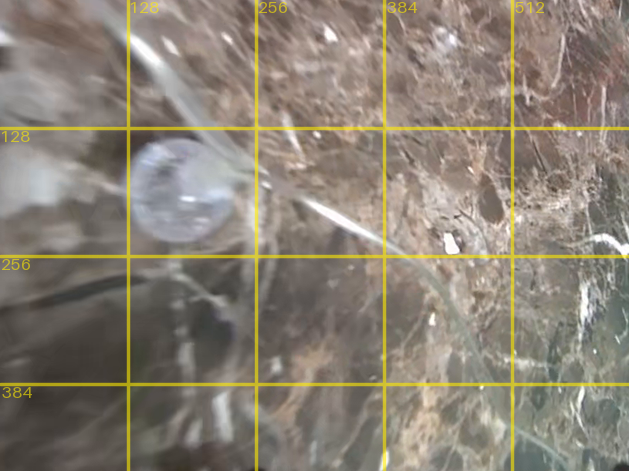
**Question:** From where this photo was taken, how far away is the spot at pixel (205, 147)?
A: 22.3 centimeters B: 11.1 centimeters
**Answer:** B

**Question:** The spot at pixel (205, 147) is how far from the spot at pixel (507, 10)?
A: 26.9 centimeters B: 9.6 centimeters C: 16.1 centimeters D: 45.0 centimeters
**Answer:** C

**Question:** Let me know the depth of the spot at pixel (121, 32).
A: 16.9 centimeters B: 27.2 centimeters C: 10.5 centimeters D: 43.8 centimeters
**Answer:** C

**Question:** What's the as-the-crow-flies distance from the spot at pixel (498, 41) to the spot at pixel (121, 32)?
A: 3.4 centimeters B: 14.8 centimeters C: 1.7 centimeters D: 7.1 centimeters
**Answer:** B

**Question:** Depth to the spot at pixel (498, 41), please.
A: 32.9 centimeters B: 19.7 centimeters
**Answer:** B

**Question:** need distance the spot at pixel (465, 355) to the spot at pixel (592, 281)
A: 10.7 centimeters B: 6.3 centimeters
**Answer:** A

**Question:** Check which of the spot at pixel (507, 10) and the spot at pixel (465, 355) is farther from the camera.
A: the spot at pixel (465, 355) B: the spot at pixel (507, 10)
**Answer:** B

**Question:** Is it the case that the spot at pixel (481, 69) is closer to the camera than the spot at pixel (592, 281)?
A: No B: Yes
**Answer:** B

